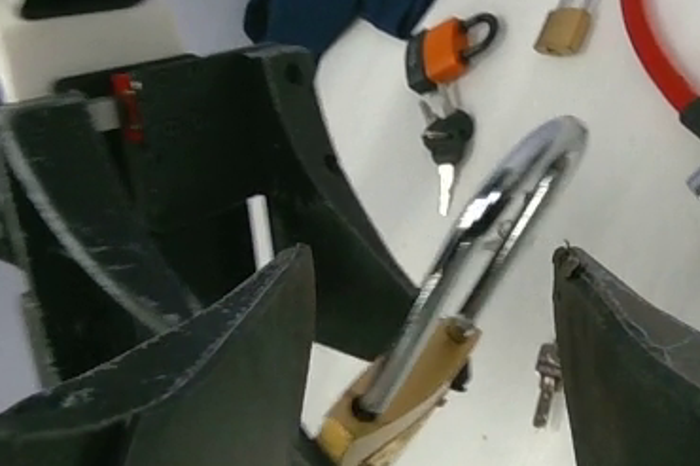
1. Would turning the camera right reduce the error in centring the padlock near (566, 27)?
yes
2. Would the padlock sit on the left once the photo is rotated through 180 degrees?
yes
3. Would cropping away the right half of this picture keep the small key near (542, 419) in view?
no
